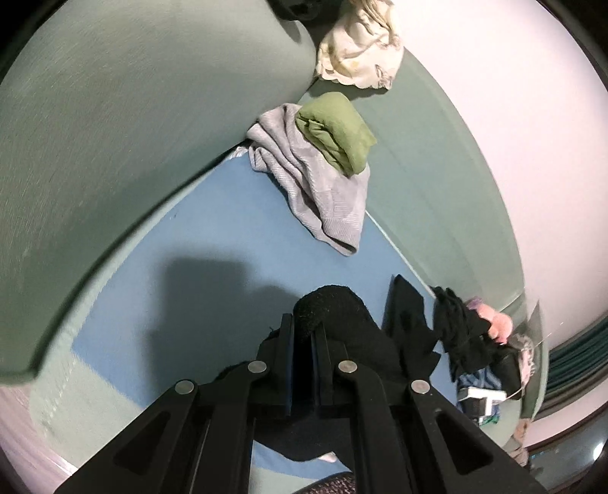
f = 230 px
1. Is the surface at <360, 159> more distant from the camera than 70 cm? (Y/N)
N
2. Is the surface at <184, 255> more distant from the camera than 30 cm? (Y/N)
N
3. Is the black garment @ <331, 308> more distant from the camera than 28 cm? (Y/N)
N
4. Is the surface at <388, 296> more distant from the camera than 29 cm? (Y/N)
Y
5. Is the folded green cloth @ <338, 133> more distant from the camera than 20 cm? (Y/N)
Y
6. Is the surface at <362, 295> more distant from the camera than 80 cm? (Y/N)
N
